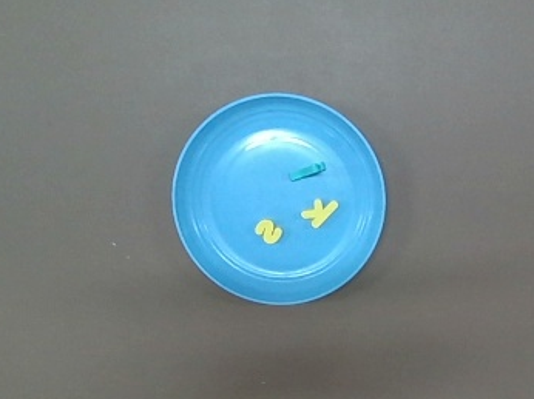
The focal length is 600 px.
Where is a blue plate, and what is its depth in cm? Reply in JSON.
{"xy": [278, 177], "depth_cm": 56.7}
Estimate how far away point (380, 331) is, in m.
0.612
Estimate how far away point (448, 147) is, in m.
0.577
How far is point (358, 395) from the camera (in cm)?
62.5
